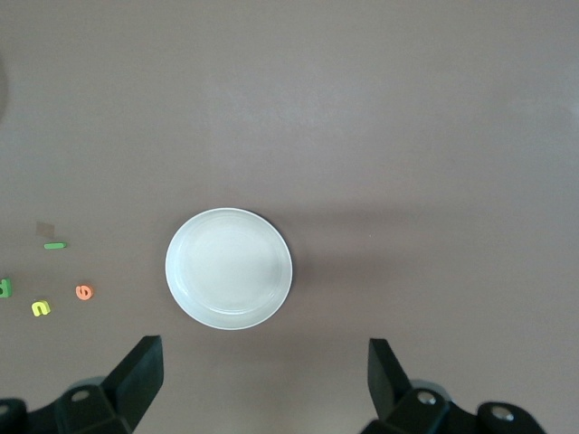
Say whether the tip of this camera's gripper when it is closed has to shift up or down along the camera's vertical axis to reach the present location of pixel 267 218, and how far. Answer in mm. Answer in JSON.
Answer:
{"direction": "up", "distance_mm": 60}

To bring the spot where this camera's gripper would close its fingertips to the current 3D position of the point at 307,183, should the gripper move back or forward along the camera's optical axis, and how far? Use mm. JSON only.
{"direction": "forward", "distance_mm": 380}

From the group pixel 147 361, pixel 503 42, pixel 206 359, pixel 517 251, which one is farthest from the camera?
pixel 206 359

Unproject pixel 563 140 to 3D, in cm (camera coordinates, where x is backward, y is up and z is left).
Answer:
(-52.1, 11.7, -40.8)

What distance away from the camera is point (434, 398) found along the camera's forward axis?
0.103m

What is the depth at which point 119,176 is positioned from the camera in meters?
0.550

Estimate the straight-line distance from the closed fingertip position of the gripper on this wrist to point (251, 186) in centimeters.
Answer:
40.1

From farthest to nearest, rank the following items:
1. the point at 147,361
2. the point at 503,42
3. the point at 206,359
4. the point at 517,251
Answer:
the point at 206,359 > the point at 517,251 > the point at 503,42 > the point at 147,361

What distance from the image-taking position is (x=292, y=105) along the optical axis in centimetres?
52.4

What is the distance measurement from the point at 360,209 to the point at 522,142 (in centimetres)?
26.2

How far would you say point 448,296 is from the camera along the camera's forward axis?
22.33 inches

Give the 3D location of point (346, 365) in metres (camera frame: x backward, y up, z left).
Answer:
(-0.593, -0.251, -0.094)

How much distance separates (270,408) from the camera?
61.2 centimetres

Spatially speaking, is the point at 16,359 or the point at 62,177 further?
the point at 16,359

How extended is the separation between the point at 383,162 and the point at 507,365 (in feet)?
1.332

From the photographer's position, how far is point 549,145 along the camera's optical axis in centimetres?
52.3

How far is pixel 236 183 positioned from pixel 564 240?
0.525 m

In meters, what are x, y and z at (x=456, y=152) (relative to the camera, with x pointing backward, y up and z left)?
(-0.528, 0.100, -0.250)

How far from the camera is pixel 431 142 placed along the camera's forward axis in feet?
1.729

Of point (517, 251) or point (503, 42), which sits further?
point (517, 251)

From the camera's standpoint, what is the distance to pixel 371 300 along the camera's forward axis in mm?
572

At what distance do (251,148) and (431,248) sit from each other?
0.323 m

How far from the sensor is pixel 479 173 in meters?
0.533

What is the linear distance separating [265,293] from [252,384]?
17.3cm

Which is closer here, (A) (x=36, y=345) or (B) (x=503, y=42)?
(B) (x=503, y=42)

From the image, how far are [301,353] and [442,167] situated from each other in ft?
1.245

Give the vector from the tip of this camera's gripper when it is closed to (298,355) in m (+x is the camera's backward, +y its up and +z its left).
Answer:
(-0.430, -0.174, -0.023)
